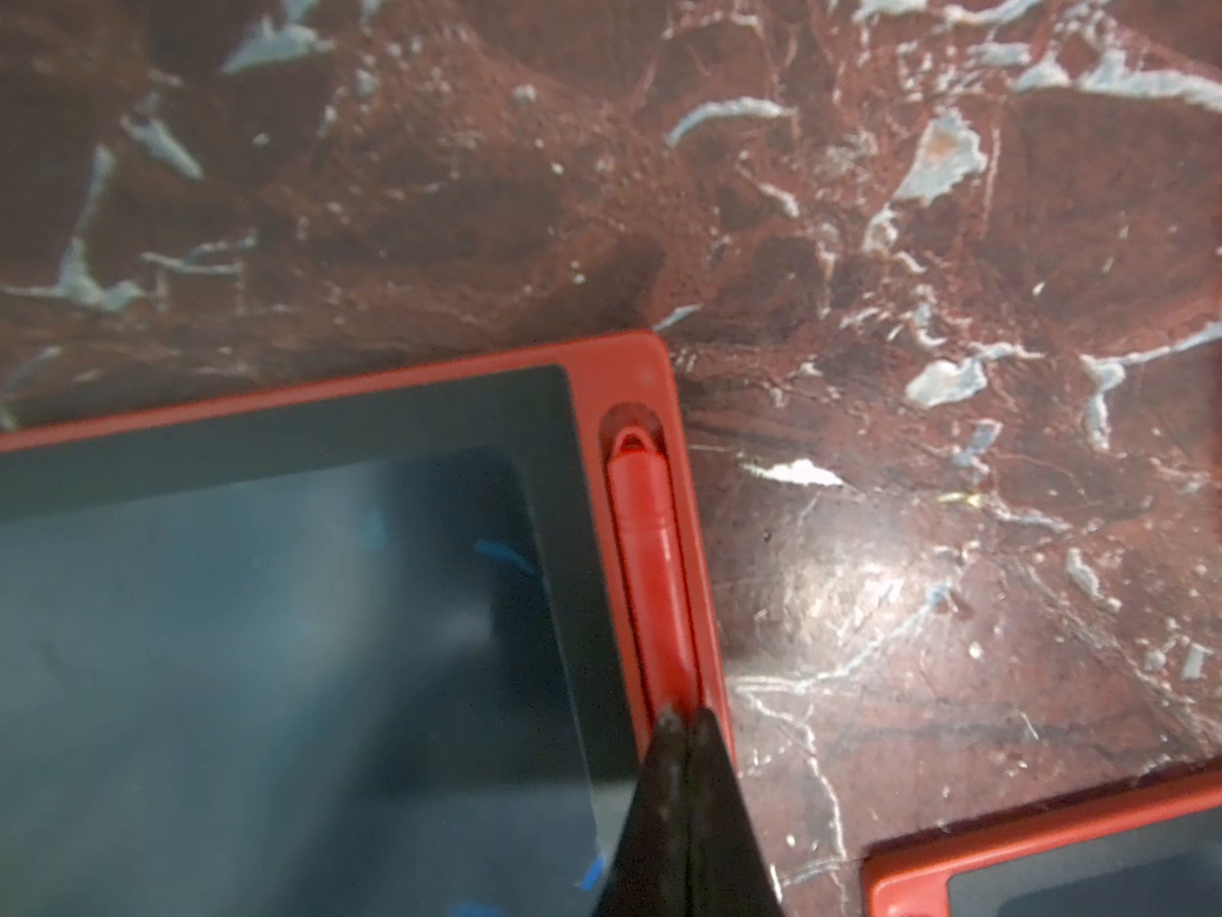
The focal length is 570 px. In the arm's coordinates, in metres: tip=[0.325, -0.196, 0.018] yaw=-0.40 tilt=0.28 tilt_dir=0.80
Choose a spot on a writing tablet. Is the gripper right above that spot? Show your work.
Writing tablet: at (226, 406)
Going straight down, the gripper lands at: (680, 707)
Error right in the picture ≈ -0.066 m
Error up in the picture ≈ 0.053 m
Picture right, in the arm's axes = (cos(yaw), sin(yaw)) = (cos(-0.40), sin(-0.40)) = (0.921, -0.389)
Picture up, in the arm's axes = (-sin(yaw), cos(yaw)) = (0.389, 0.921)
Move = error right × picture right + error up × picture up = -0.066 × (0.921, -0.389) + 0.053 × (0.389, 0.921) = (-0.040, 0.074) m
New position = tip + move = (0.325, -0.196) + (-0.040, 0.074) = (0.285, -0.122) m
Distance to move = √((-0.040)² + 0.074²) = 0.084 m
Lined up (within 0.02 m)? 0.084 ≥ 0.02, so no
